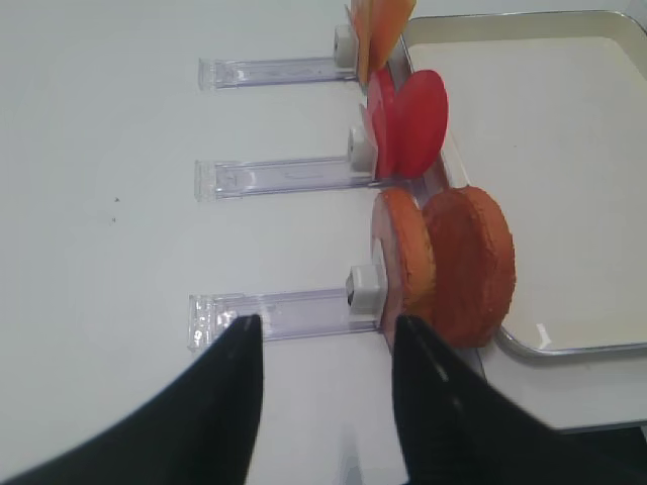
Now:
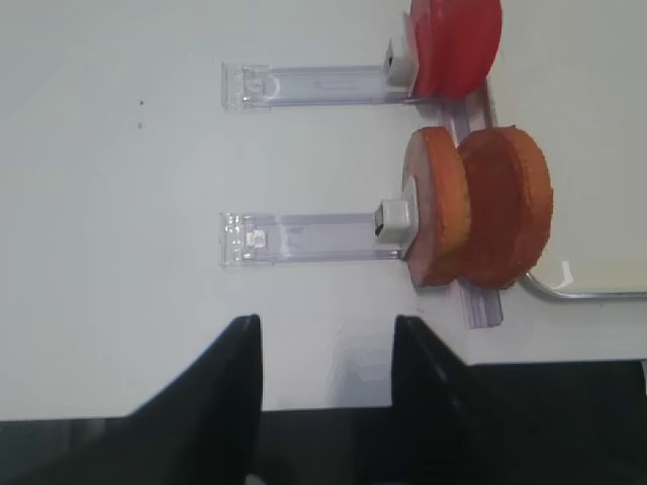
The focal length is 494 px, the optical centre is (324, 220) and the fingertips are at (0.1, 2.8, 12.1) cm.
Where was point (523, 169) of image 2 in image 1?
[480, 216]
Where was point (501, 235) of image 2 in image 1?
[470, 286]
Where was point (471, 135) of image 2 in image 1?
[430, 200]
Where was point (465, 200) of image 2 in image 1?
[428, 247]
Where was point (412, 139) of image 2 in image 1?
[375, 206]
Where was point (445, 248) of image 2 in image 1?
[413, 297]
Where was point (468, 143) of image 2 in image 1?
[429, 208]
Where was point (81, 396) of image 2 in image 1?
out of view
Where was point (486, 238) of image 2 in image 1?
[456, 293]
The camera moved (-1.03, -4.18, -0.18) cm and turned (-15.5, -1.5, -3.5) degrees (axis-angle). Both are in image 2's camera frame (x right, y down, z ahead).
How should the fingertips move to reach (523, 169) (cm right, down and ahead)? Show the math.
Same point in image 1: (480, 216)
Lens distortion: small
With the camera's turn undone = (480, 216) rotated by (15.5, 1.5, 3.5) degrees = (505, 89)
Parallax in y = 89 - 169 = -80 px
Pixels from centre = 89 - 220 = -131 px
Depth = (focal length * move down - pixels from centre * move ahead) / parallax = (494 * (-4.18) - (-131) * (-0.18)) / (-80) = (-2064.92 - 23.58) / (-80) = -2088.5 / (-80) = 26.1 cm
Right of the camera = (x - centre x) * depth / focal length = (523 - 324) * 26.1 / 494 = 10.5 cm
Down from the camera = (y - centre y) * depth / focal length = (169 - 220) * 26.1 / 494 = -2.7 cm
Offset = (right, down, depth) - fingertips = (10.5, -2.7, 26.1) - (0.1, 2.8, 12.1) = (10.4, -5.5, 14.0) cm
Would the fingertips close on that exact spot? no
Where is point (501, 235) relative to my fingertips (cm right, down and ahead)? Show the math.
Same point in image 1: (470, 286)
Lens distortion: small
With the camera's turn undone = (470, 286) rotated by (15.5, 1.5, 3.5) degrees = (484, 161)
Parallax in y = 161 - 235 = -74 px
Pixels from centre = 161 - 220 = -59 px
Depth = (focal length * move down - pixels from centre * move ahead) / parallax = (494 * (-4.18) - (-59) * (-0.18)) / (-74) = (-2064.92 - 10.62) / (-74) = -2075.54 / (-74) = 28.0 cm
Right of the camera = (x - centre x) * depth / focal length = (501 - 324) * 28.0 / 494 = 10.0 cm
Down from the camera = (y - centre y) * depth / focal length = (235 - 220) * 28.0 / 494 = 0.9 cm
Offset = (right, down, depth) - fingertips = (10.0, 0.9, 28.0) - (0.1, 2.8, 12.1) = (9.9, -1.9, 15.9) cm
Would the fingertips close on that exact spot? no
